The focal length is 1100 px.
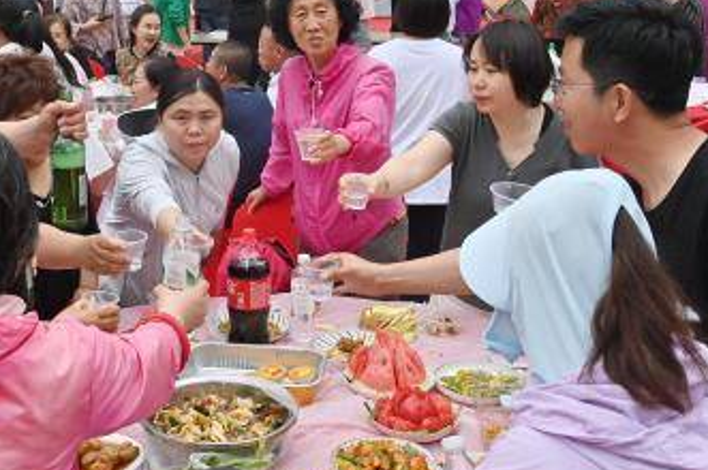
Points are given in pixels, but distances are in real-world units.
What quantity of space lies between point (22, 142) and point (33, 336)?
193 cm

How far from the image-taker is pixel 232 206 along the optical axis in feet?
15.6

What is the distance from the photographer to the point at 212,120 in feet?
11.9

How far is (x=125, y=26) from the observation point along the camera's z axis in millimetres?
10064

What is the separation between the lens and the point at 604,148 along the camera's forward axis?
2204mm

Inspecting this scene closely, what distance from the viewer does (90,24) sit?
9.18 meters

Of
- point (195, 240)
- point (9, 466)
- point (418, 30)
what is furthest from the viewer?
point (418, 30)

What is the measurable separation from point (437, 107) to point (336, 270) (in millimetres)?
2159

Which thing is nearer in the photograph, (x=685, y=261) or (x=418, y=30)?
(x=685, y=261)

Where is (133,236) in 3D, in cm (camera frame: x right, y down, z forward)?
(-64, 0, 316)

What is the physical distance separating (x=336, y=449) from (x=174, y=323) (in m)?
0.82

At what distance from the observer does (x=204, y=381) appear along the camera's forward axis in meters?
2.74

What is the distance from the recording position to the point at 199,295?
2216mm

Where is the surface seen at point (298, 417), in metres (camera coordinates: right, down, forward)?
(-0.14, 0.45, 2.71)

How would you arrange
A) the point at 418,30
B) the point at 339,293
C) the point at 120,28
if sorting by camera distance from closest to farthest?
the point at 339,293, the point at 418,30, the point at 120,28

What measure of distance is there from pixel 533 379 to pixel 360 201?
4.81 feet

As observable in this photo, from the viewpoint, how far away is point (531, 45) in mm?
3587

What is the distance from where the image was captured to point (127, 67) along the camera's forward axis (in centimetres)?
818

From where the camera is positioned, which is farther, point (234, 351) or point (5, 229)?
point (234, 351)

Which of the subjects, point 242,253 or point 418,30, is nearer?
point 242,253

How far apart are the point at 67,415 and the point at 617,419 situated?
77 cm

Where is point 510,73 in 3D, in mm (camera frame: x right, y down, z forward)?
(508, -528, 3584)

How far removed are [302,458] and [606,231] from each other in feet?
3.93
